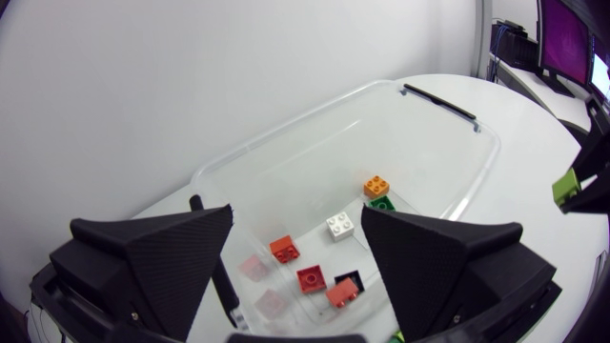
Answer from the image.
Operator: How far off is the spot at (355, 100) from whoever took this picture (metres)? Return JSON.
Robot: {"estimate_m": 0.262}
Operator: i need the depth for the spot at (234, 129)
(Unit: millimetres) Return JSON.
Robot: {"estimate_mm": 479}
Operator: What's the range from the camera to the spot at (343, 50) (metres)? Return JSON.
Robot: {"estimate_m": 0.522}
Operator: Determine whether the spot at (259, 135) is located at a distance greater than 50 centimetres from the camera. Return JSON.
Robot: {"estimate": false}
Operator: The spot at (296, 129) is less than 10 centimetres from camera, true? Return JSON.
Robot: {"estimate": false}
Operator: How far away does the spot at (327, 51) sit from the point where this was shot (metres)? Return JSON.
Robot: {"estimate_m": 0.502}
